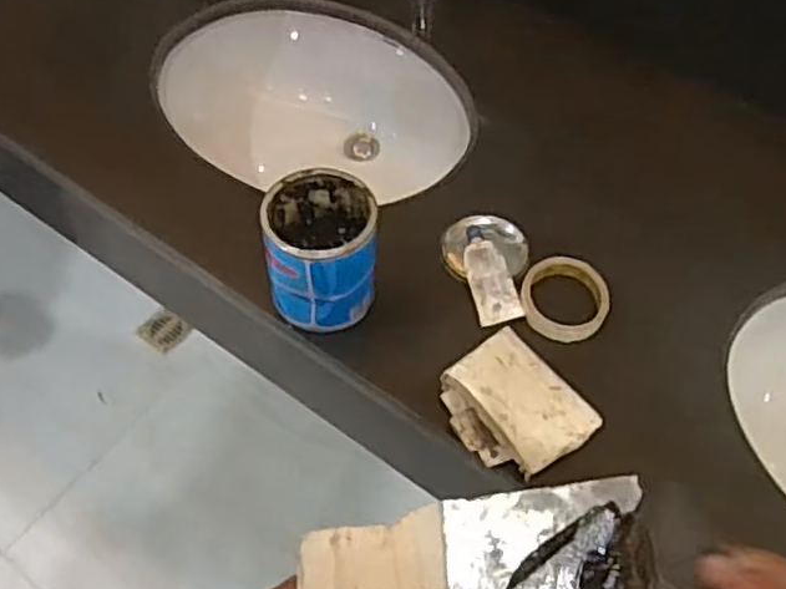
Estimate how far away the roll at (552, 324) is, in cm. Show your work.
Edges: (520, 300), (611, 300)
True size: about 9.3 cm
Size in pixels = 611 - 520 = 91 px
Focal length: about 790 px
Distance = focal length * true size / size in pixels = 790 * 9.3 / 91 = 80.7 cm
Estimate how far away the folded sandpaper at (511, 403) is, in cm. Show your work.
Edges: (461, 358), (562, 458)
True size: about 13.4 cm
Size in pixels = sqrt((562 - 461)^2 + (458 - 358)^2) = 142 px
Distance = focal length * true size / size in pixels = 790 * 13.4 / 142 = 74.5 cm
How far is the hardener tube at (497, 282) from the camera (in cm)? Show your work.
Edges: (477, 235), (504, 325)
True size: about 9.9 cm
Size in pixels = sqrt((504 - 477)^2 + (325 - 235)^2) = 94 px
Distance = focal length * true size / size in pixels = 790 * 9.9 / 94 = 83.2 cm
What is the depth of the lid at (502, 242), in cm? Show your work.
Edges: (440, 247), (529, 247)
True size: about 9.6 cm
Size in pixels = 529 - 440 = 89 px
Distance = focal length * true size / size in pixels = 790 * 9.6 / 89 = 85.2 cm
